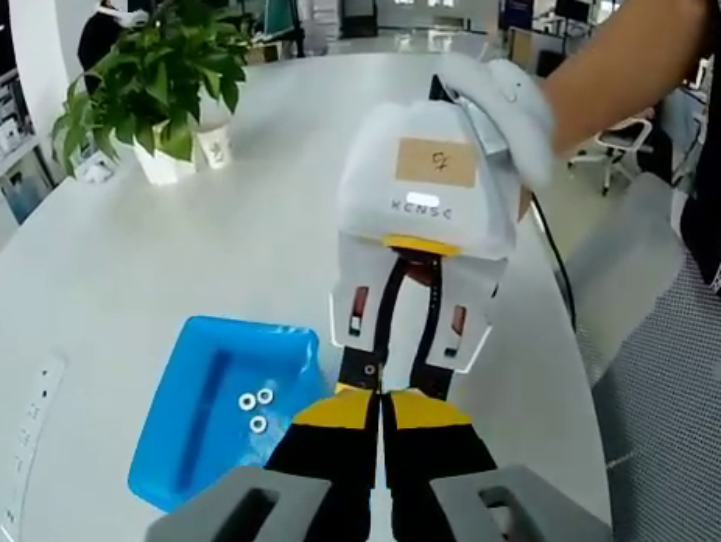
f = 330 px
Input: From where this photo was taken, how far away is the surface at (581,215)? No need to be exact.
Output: ~1.54 m.
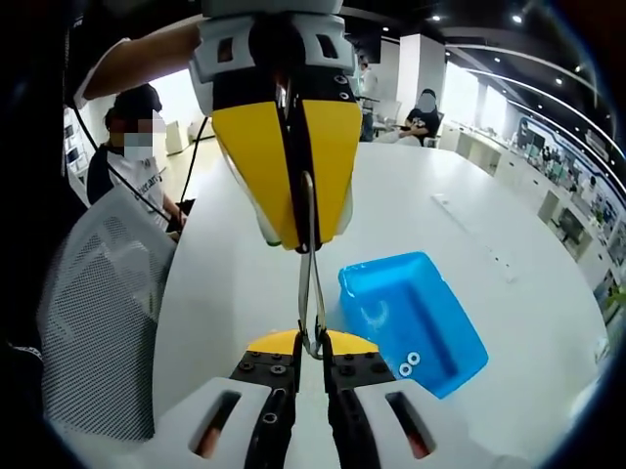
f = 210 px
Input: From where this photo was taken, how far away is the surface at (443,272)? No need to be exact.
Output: ~0.28 m.
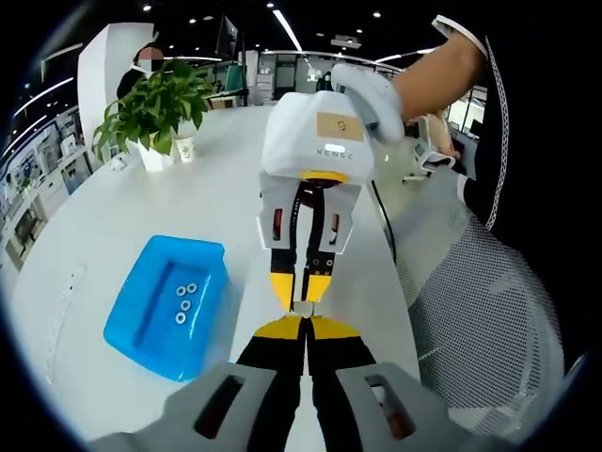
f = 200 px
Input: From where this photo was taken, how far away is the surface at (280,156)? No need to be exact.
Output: ~0.10 m.
